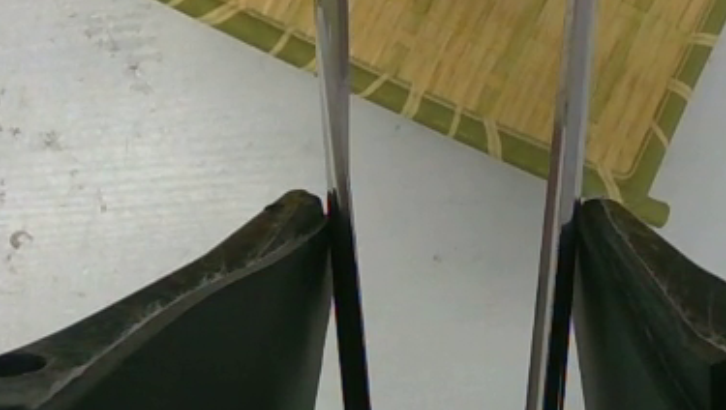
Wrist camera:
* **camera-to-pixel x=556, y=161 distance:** 28.1 centimeters
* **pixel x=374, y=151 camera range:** 28.8 centimeters
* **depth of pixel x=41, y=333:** 29.6 centimeters
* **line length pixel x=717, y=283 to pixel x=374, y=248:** 20.7 centimeters
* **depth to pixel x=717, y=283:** 9.6 centimeters
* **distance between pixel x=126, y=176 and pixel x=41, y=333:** 6.0 centimeters
